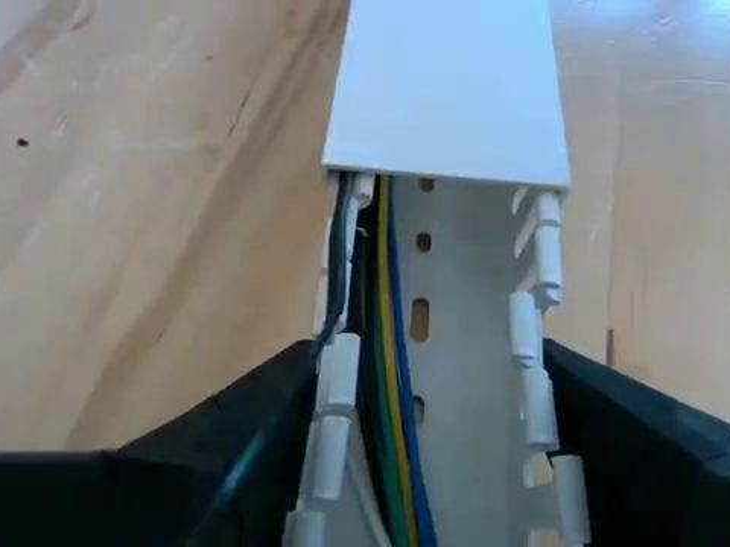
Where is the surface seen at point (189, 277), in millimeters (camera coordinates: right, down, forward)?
(-55, 1, 154)

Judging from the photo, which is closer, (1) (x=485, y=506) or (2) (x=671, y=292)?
(1) (x=485, y=506)

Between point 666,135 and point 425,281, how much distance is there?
120mm

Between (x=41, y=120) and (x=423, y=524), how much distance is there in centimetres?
18.8

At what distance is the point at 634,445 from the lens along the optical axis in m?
0.061

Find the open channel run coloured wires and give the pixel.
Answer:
[390,306]

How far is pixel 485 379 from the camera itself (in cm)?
13.1

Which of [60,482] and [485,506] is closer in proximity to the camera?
[60,482]

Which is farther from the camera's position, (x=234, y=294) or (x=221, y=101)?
(x=221, y=101)

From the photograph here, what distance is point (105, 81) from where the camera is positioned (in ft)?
0.622

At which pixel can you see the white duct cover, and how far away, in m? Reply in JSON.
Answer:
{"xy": [449, 82], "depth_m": 0.111}

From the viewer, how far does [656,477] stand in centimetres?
5.9

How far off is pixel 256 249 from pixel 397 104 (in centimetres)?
7.3

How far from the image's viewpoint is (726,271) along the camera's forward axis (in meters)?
0.161

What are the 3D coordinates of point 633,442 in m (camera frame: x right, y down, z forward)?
(0.034, 0.021, 0.062)

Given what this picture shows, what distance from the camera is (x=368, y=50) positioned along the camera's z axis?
0.116 m

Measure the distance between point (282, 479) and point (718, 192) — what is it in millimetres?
182

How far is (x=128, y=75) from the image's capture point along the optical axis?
0.191 m

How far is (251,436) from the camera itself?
0.063 m
